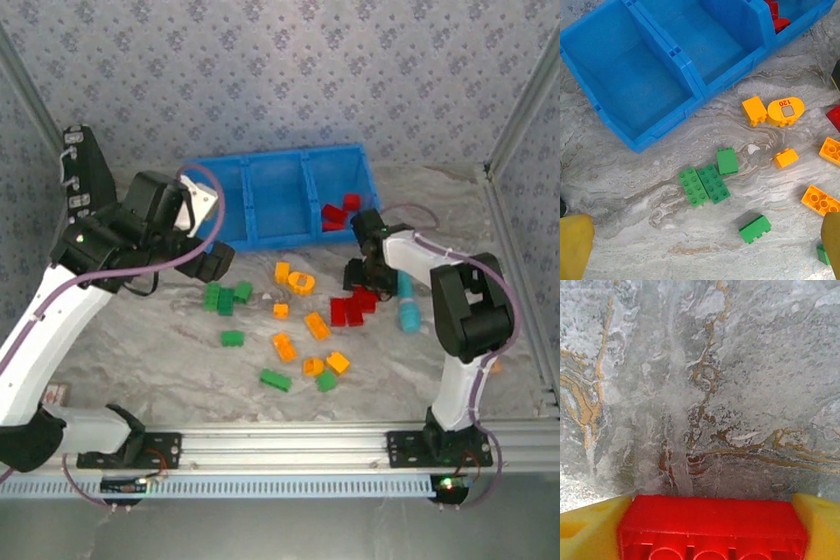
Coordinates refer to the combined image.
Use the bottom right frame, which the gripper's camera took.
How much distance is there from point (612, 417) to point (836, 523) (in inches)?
3.38

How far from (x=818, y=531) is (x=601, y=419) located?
8.8cm

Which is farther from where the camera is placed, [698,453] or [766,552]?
[698,453]

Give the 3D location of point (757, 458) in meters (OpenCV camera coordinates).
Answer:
(0.024, 0.016, 0.092)

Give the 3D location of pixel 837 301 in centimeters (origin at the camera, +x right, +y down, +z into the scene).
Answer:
(4.7, -4.0, 7.5)

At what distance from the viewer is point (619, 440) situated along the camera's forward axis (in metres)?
0.094

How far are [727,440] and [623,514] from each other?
0.159ft

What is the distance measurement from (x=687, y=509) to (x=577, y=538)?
0.035m

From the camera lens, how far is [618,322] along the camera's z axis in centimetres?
8.2

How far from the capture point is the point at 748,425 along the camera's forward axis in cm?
8.9

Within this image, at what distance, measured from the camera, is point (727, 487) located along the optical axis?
9.7 cm

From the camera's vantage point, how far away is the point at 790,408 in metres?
0.086

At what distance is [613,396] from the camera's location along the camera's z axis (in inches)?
3.52

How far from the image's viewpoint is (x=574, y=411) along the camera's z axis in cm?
9.2

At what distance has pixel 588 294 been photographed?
0.263 feet

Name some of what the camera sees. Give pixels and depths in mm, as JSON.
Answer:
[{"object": "marbled table", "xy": [709, 367], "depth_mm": 84}, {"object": "red brick", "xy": [709, 533], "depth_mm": 73}]
